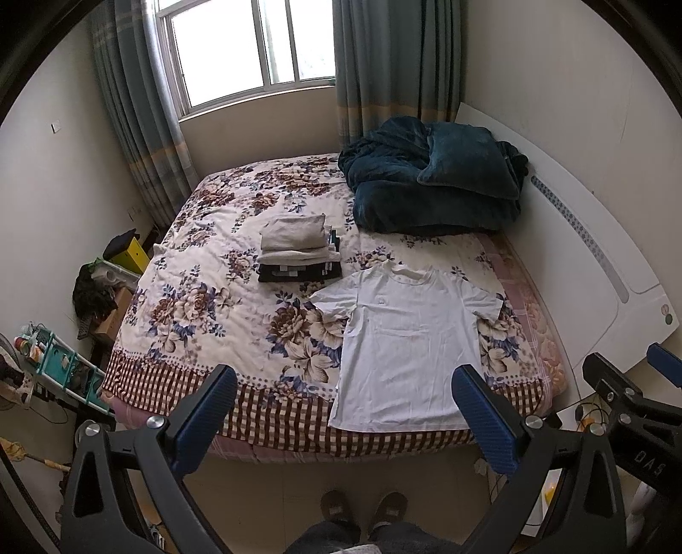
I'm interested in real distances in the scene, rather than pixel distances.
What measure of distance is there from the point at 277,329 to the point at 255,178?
1066 millimetres

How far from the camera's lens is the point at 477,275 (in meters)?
0.832

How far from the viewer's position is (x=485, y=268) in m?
0.852

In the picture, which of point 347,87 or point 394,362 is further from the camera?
point 347,87

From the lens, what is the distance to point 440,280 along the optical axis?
32.67 inches

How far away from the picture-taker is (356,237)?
98.0 cm

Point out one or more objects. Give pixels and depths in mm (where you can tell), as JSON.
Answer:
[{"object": "floral bed", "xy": [222, 307], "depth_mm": 798}, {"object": "pillow", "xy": [470, 160], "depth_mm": 729}, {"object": "white short-sleeved T-shirt", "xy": [405, 345], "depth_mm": 698}, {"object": "teal rack", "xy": [56, 362]}, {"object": "white headboard", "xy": [597, 264]}]

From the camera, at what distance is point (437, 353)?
2.204 ft

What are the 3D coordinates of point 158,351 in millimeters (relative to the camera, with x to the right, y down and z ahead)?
(-611, 214, 698)

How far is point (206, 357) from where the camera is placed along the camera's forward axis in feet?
2.241

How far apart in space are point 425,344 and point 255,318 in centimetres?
50.7

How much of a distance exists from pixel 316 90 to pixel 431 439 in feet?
6.466

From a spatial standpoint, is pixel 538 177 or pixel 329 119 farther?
pixel 329 119

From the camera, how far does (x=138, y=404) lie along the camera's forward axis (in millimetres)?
574

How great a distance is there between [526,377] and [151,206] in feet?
8.882

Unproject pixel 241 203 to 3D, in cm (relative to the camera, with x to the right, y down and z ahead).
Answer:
(-50.5, -42.6, 121.3)

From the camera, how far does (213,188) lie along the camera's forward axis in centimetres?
139.1
